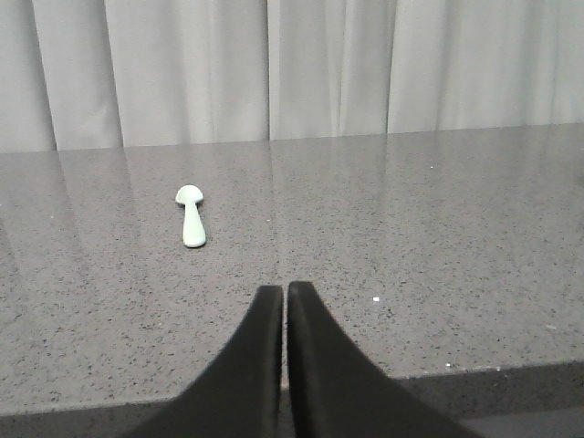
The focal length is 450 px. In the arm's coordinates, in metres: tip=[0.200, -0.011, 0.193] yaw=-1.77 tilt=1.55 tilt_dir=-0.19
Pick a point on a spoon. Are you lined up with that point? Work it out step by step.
Spoon: pixel (191, 215)
Spot straight below the gripper: below the picture
Gap right in the picture ≈ -0.099 m
Gap up in the picture ≈ 0.343 m
Picture right, in the arm's axes = (cos(yaw), sin(yaw)) = (cos(-1.77), sin(-1.77)) = (-0.198, -0.980)
Picture up, in the arm's axes = (-sin(yaw), cos(yaw)) = (0.980, -0.198)
Move = gap right × picture right + gap up × picture up = -0.099 × (-0.198, -0.980) + 0.343 × (0.980, -0.198) = (0.356, 0.029) m
Target = tip + move = (0.200, -0.011) + (0.356, 0.029) = (0.556, 0.018) m
Distance to move = √(0.356² + 0.029²) = 0.357 m
Lined up (within 0.02 m)? 0.357 ≥ 0.02, so no
